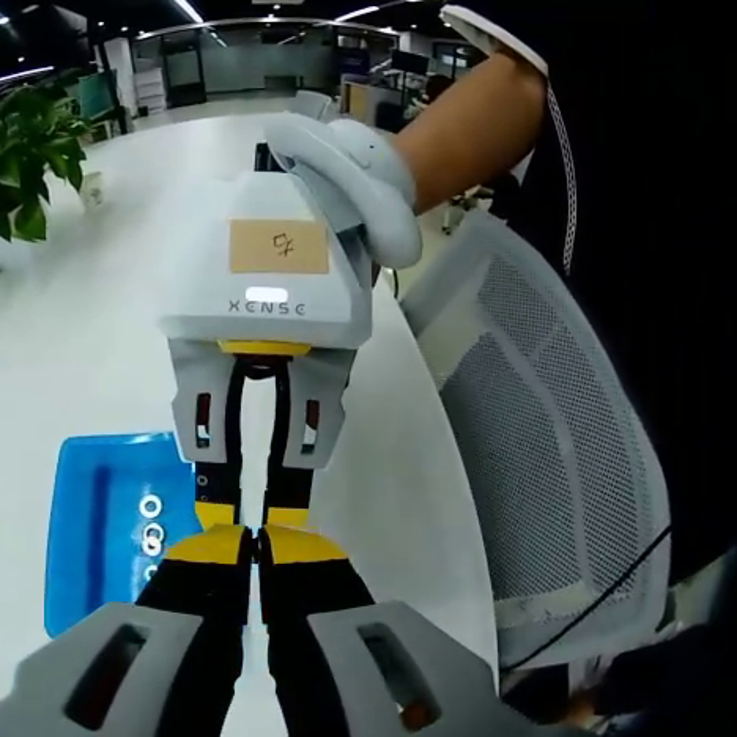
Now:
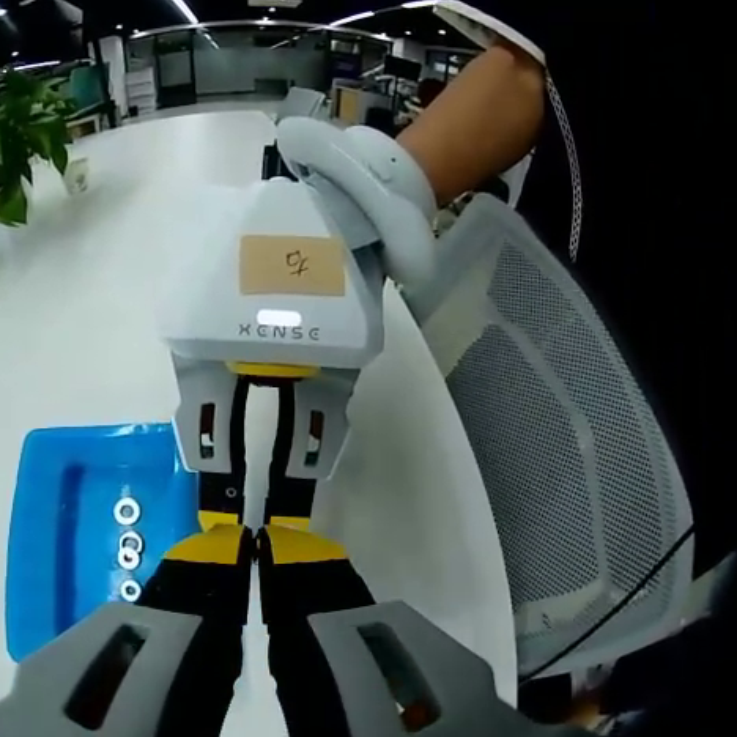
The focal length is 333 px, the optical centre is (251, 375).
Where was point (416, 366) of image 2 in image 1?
[410, 375]
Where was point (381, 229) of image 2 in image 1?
moved
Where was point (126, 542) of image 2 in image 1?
[150, 532]
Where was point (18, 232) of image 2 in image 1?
[38, 247]
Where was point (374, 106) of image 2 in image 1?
[383, 101]
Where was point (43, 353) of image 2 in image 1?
[70, 366]
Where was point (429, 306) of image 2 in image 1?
[425, 318]
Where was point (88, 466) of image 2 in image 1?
[116, 469]
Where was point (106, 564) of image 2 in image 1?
[132, 550]
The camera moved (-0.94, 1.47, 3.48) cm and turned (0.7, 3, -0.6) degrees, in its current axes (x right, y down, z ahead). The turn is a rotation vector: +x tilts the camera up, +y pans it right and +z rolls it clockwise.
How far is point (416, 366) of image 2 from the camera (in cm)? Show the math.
In image 1: (410, 375)
Lens distortion: too large to triangulate
Depth by eye ≈ 29.0 cm
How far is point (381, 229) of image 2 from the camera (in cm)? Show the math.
In image 1: it moved, so can't triangulate
Depth by eye ≈ 7.2 cm
